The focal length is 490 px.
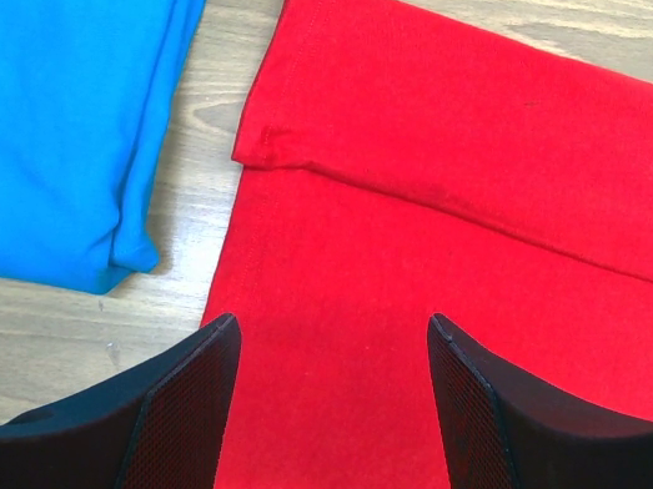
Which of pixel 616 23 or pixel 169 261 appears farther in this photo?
pixel 616 23

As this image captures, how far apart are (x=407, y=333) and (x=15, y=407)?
20.1 centimetres

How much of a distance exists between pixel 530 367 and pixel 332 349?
0.108m

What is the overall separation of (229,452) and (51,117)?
182 mm

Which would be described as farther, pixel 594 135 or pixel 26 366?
pixel 594 135

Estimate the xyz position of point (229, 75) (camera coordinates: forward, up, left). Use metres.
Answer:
(0.269, 0.091, 0.052)

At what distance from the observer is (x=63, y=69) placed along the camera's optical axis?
0.787ft

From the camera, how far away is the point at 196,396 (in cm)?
10.8

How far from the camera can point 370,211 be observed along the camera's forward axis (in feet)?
0.861

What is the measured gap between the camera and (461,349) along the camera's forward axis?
0.108m

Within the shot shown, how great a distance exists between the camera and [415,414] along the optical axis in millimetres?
251

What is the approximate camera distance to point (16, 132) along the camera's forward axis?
233mm

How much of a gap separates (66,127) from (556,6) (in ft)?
0.895

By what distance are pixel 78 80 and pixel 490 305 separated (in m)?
0.234

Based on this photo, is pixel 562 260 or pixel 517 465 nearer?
pixel 517 465

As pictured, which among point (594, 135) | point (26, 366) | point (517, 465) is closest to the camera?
point (517, 465)

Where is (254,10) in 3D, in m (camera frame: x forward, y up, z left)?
(0.274, 0.128, 0.039)

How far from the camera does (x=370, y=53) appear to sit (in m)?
0.266

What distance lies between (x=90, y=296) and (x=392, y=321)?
156 mm

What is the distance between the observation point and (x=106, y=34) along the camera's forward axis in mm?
244

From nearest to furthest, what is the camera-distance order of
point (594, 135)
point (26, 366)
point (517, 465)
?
point (517, 465), point (26, 366), point (594, 135)

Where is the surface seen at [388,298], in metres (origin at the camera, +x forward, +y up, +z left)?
(0.257, -0.029, -0.033)

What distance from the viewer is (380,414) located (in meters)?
0.251
